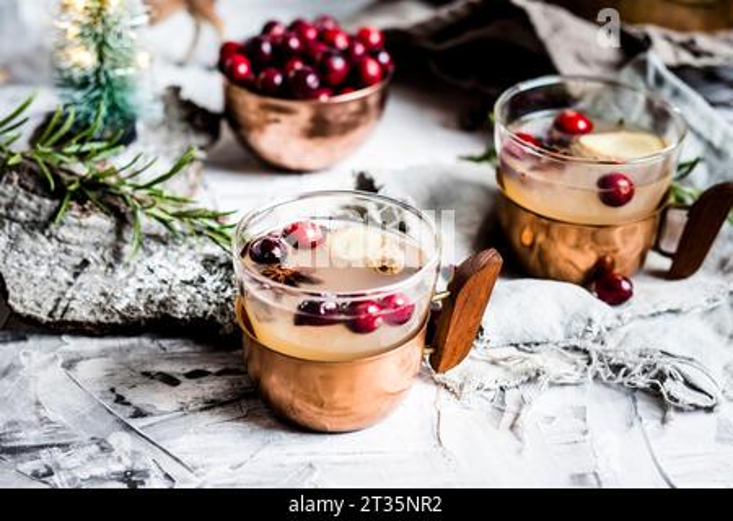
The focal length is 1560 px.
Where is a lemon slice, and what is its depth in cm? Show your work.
Position in the image: (618, 145)
Opposite edges: (572, 147), (665, 144)
Size in pixels = sqrt((665 - 572)^2 + (147 - 144)^2) = 93 px
Actual size ≈ 4.9 cm
Depth = focal length * actual size / size in pixels = 1560 * 4.9 / 93 = 82.2 cm
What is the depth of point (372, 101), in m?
0.897
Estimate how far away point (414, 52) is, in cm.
102.8
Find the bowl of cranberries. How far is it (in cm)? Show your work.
Position in the image: (305, 90)
Opposite edges: (225, 109), (393, 69)
Size in pixels = sqrt((393 - 225)^2 + (109 - 69)^2) = 173 px
Actual size ≈ 9.9 cm
Depth = focal length * actual size / size in pixels = 1560 * 9.9 / 173 = 89.3 cm
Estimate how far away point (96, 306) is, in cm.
76.6
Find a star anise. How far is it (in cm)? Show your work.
Position in the image: (287, 275)
Opposite edges: (263, 271), (318, 282)
Size in pixels = sqrt((318 - 263)^2 + (282 - 271)^2) = 56 px
Actual size ≈ 2.6 cm
Depth = focal length * actual size / size in pixels = 1560 * 2.6 / 56 = 72.4 cm
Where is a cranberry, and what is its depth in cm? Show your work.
Position in the image: (316, 313)
Opposite edges: (294, 316), (337, 310)
Size in pixels = sqrt((337 - 294)^2 + (316 - 310)^2) = 43 px
Actual size ≈ 1.9 cm
Depth = focal length * actual size / size in pixels = 1560 * 1.9 / 43 = 68.9 cm
